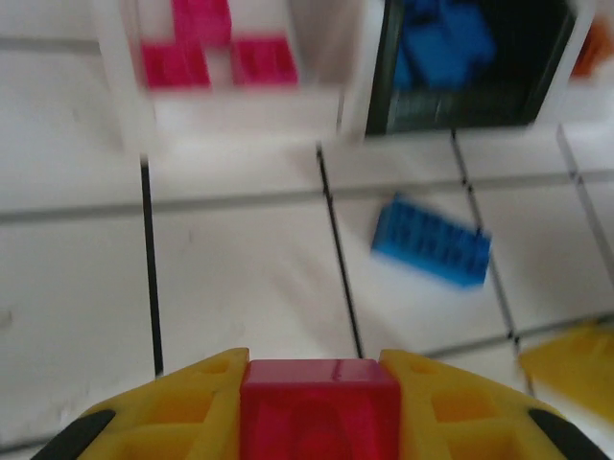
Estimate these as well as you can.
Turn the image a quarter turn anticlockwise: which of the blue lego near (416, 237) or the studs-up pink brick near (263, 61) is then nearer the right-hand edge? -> The blue lego
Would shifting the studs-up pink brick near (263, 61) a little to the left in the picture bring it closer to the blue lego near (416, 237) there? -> No
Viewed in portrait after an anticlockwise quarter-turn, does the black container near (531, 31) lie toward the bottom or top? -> Top
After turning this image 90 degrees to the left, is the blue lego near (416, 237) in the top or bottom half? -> Top
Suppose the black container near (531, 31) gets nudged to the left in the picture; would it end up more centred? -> Yes
